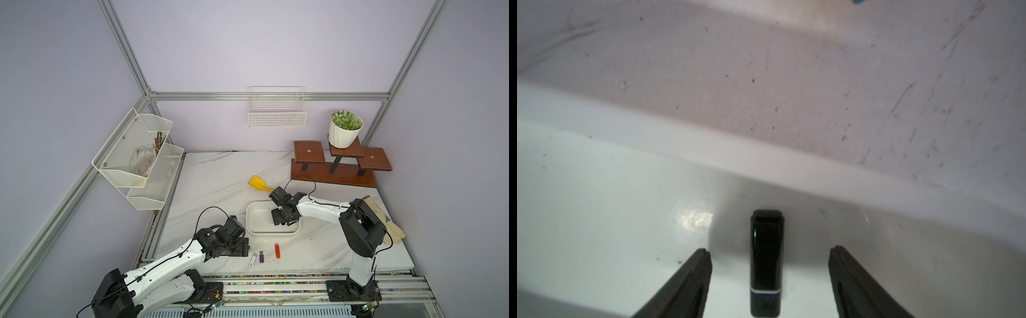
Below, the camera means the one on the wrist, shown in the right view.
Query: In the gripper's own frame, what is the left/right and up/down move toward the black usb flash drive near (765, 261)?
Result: left by 0.2cm, down by 0.2cm
